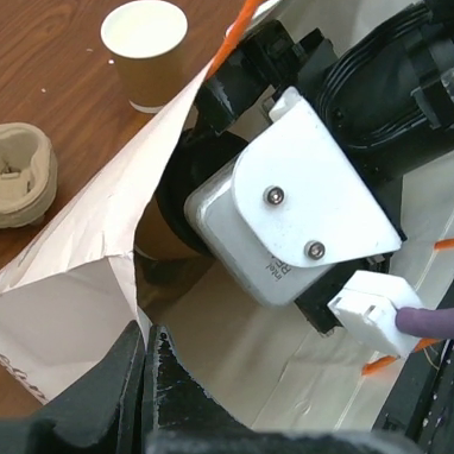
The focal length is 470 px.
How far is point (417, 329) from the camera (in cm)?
11.6
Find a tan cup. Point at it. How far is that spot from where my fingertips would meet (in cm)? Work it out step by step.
Where the fingertips would meet: pixel (149, 333), depth ≈ 14.8 cm
Tan cup: pixel (145, 32), depth ≈ 47.2 cm
Forward = object depth − fingertip depth = 47.2 − 14.8 = 32.4 cm
Right of the fingertips ≈ -2.2 cm
Down from the fingertips ≈ -25.4 cm
Straight-line distance = √(forward² + right² + down²) = √(32.4² + (-2.2)² + (-25.4)²) = 41.2 cm
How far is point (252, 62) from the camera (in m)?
0.20
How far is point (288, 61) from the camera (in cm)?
21.4
